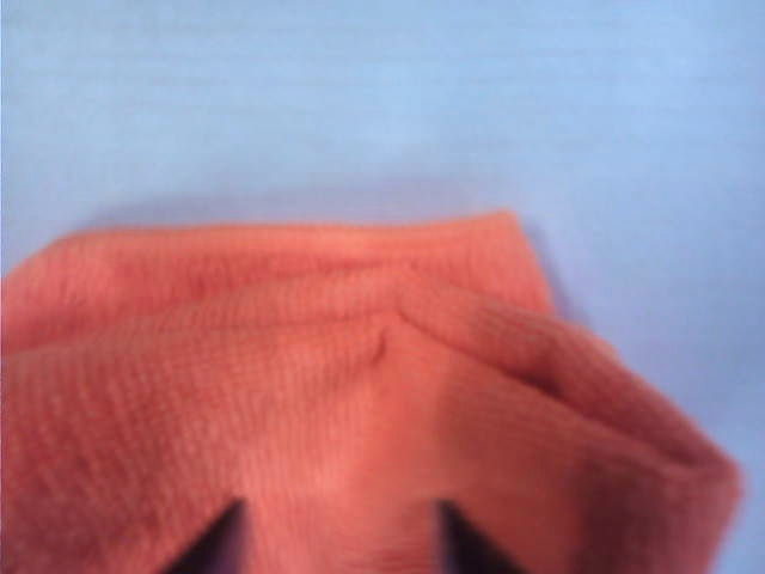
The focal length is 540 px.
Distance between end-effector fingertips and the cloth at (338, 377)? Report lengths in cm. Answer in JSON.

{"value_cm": 3}

